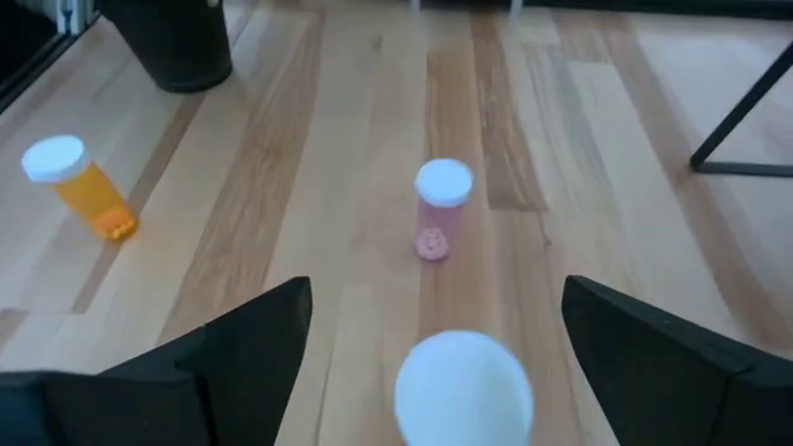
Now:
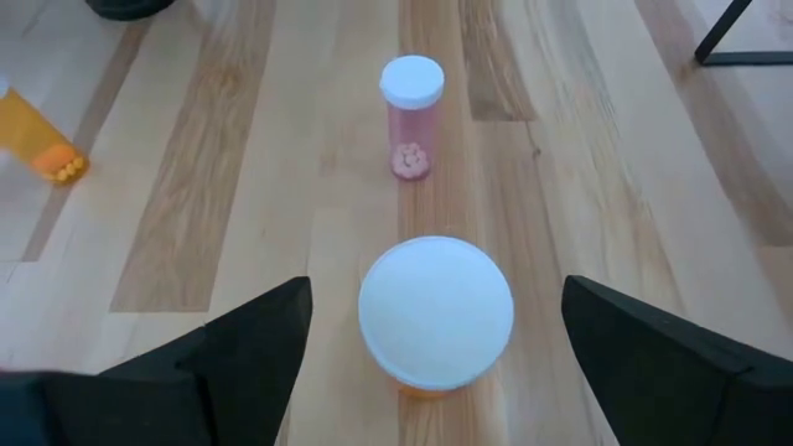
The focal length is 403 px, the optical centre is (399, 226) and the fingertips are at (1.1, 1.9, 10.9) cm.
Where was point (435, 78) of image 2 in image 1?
[463, 182]
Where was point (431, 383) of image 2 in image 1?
out of view
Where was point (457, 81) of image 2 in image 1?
[477, 172]
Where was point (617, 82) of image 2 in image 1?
[621, 183]
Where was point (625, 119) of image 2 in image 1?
[628, 217]
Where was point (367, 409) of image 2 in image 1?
out of view
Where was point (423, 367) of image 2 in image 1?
out of view
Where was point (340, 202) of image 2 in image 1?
[366, 277]
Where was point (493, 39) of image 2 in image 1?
[509, 134]
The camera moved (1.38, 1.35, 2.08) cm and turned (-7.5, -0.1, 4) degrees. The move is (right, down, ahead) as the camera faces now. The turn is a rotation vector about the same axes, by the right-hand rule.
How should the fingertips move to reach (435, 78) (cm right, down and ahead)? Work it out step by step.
In image 1: (463, 182)
Lens distortion: small
With the camera's turn undone = (463, 182) rotated by (7.5, 0.1, -4) degrees = (460, 123)
Parallax in y = 123 − 78 = 45 px
Pixels from centre = 123 − 226 = -103 px
Depth = (focal length × move down − pixels from centre × move ahead) / parallax = (403 × 1.35 − (-103) × 2.08) / 45 = (544.05 − (-214.24)) / 45 = 758.29 / 45 = 16.9 cm
Right of the camera = (x − centre x) × depth / focal length = (435 − 399) × 16.9 / 403 = 1.5 cm
Down from the camera = (y − centre y) × depth / focal length = (78 − 226) × 16.9 / 403 = -6.2 cm
Offset = (right, down, depth) − fingertips = (1.5, -6.2, 16.9) − (1.1, 1.9, 10.9) = (0.4, -8.1, 6.0) cm
Is that point where the fingertips would close? no
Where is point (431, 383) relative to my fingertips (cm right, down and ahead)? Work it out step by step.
In image 1: out of view, so can't triangulate
Depth by eye ≈ 10.7 cm
Right of the camera = (x − centre x) × depth / focal length = (431 − 399) × 10.7 / 403 = 0.8 cm
Down from the camera = (y − centre y) × depth / focal length = (383 − 226) × 10.7 / 403 = 4.2 cm
Offset = (right, down, depth) − fingertips = (0.8, 4.2, 10.7) − (1.1, 1.9, 10.9) = (-0.3, 2.3, -0.2) cm
Is that point where the fingertips would close? no
